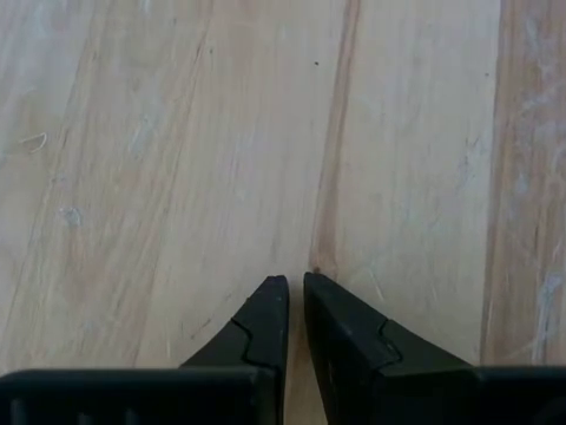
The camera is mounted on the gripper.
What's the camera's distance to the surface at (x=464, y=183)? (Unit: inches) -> 4.4
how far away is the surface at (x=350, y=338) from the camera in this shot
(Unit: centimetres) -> 7.0
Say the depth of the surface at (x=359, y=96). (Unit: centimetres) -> 11.9
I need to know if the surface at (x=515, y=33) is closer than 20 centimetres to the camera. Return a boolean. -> True
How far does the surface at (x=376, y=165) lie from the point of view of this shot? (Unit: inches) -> 4.5
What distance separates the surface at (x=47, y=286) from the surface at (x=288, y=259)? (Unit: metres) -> 0.078
